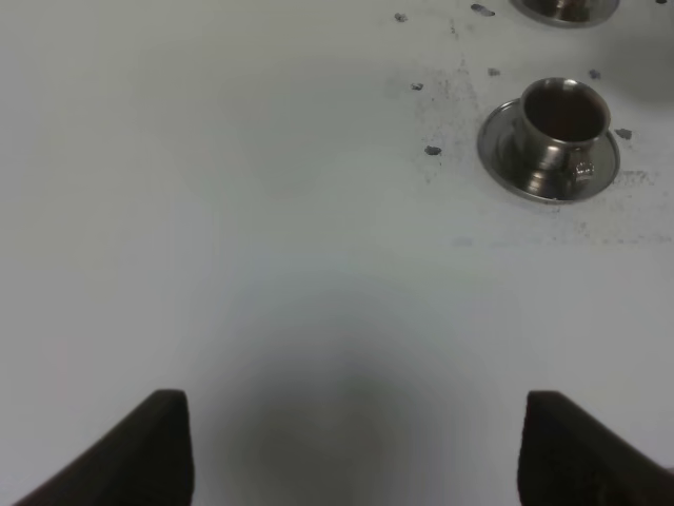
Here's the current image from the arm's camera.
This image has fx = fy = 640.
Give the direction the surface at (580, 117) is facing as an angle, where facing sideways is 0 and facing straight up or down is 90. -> 61°.
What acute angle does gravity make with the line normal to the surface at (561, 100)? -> 37°.
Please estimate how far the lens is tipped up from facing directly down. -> 31°.
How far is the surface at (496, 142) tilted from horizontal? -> 29°.
